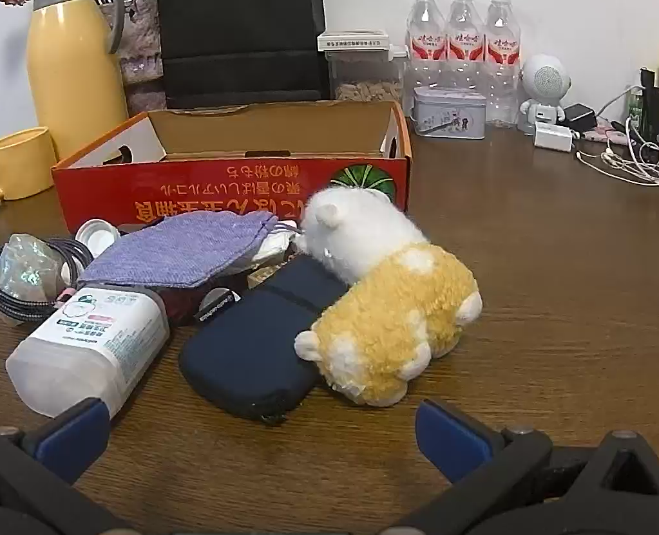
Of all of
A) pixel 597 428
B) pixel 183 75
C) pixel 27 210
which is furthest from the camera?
pixel 183 75

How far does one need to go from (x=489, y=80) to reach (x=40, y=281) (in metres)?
0.69

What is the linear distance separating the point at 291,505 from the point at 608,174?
22.86 inches

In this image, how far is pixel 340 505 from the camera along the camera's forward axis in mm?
194

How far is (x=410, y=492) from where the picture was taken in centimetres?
19.9

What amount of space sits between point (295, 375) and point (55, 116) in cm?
56.4

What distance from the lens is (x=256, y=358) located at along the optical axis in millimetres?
239

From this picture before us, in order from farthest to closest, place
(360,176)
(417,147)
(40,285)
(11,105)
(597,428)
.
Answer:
1. (11,105)
2. (417,147)
3. (360,176)
4. (40,285)
5. (597,428)

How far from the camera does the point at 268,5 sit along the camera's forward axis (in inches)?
24.77

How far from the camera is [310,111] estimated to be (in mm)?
569

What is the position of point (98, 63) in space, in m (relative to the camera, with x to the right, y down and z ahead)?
(-0.313, -0.291, 0.571)

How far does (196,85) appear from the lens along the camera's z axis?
706mm

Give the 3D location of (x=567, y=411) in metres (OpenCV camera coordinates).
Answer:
(0.135, 0.077, 0.236)

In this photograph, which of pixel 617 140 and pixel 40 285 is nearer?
pixel 40 285

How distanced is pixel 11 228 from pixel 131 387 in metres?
0.36

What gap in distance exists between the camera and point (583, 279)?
34.9 cm

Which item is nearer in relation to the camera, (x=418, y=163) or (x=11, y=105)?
(x=418, y=163)

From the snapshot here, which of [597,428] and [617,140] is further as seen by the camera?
[617,140]

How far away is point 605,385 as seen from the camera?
0.25 m

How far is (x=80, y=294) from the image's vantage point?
0.864 ft

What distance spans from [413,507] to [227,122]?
518 millimetres

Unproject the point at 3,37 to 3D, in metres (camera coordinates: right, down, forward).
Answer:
(-0.687, -0.517, 0.781)

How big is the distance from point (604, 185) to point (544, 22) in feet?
1.12
